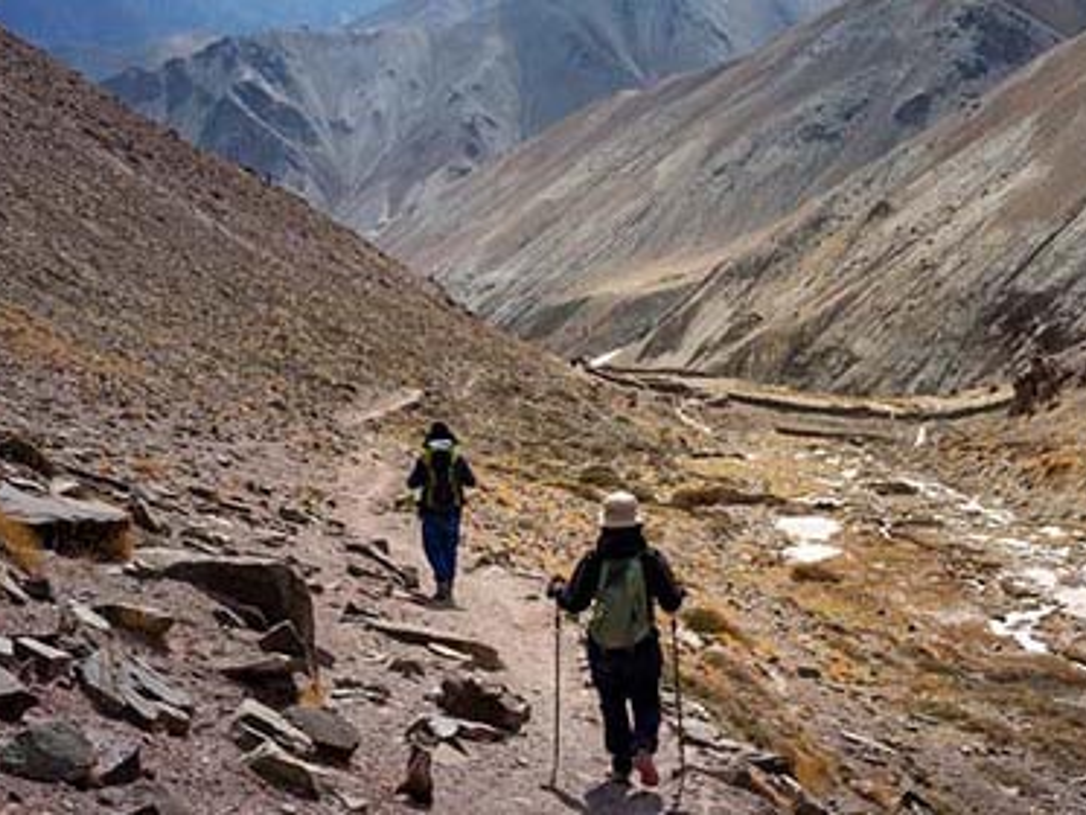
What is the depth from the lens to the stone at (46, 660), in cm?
865.6
